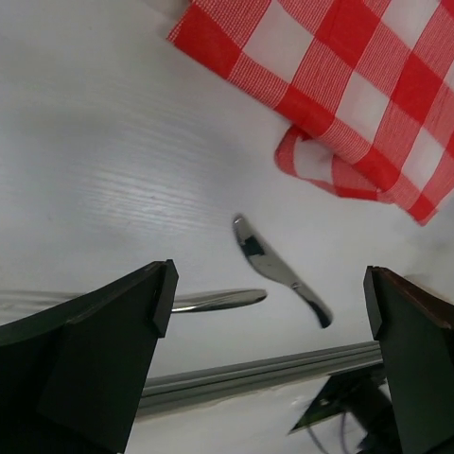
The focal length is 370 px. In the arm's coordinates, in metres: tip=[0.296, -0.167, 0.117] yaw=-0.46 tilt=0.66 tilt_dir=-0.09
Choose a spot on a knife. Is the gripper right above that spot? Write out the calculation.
Knife: pixel (265, 260)
Spot straight below the gripper: (167, 168)
Gap right in the image ~ 0.065 m
Gap up in the image ~ -0.106 m
Image right, in the arm's axes = (cos(yaw), sin(yaw)) = (cos(-0.46), sin(-0.46)) = (0.896, -0.444)
Image up, in the arm's axes = (-sin(yaw), cos(yaw)) = (0.444, 0.896)
Move = gap right * image right + gap up * image up = 0.065 * (0.896, -0.444) + (-0.106) * (0.444, 0.896) = (0.011, -0.124) m
Goal = tip + move = (0.296, -0.167) + (0.011, -0.124) = (0.307, -0.291) m
Length of the move = sqrt(0.011**2 + (-0.124)**2) = 0.124 m
Lined up (within 0.02 m)? 0.124 >= 0.02, so no
